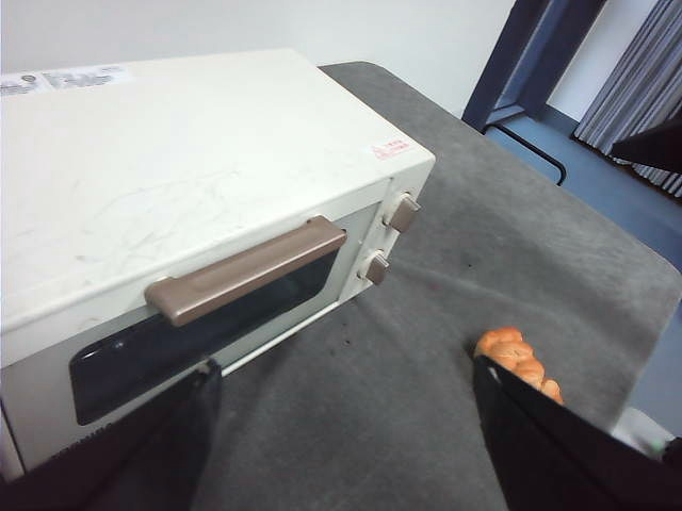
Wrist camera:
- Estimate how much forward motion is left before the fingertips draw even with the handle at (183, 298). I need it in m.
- The approach depth from the fingertips to the handle at (183, 298) is about 0.134 meters.
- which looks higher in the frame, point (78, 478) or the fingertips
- In the frame, the fingertips appear higher than point (78, 478).
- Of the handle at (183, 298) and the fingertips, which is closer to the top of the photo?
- The handle at (183, 298) is nearer the top of the photo than the fingertips.
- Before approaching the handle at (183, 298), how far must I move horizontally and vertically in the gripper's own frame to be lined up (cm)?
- The sideways and vertical offset from the gripper's axis to the handle at (183, 298) is 9.1 centimeters to the left and 4.3 centimeters down.
